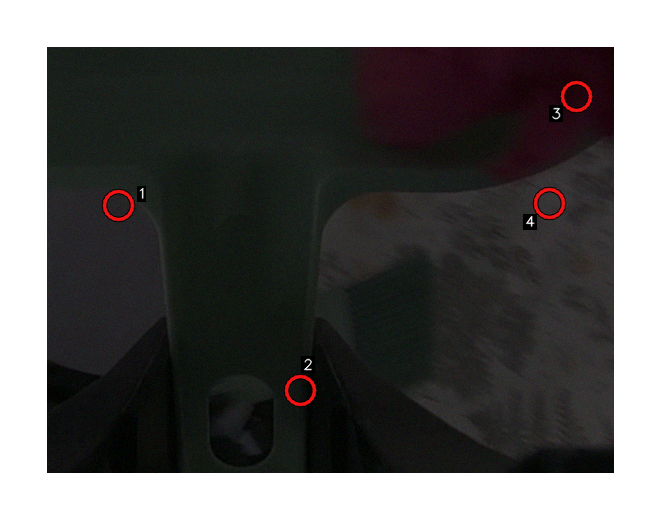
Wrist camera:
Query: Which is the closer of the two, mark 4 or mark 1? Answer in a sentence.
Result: Looking at mark 4 and mark 1, what sits nearer the lens is mark 4.
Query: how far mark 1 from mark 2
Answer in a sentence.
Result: Mark 1 and mark 2 are 26.5 inches apart.
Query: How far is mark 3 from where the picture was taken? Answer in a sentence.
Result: The camera's distance to mark 3 comes out to 4.0 inches.
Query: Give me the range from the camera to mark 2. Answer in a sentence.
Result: Measured from the camera, mark 2 is 4.8 inches away.
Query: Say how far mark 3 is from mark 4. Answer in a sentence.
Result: Mark 3 and mark 4 are 15.9 inches apart.
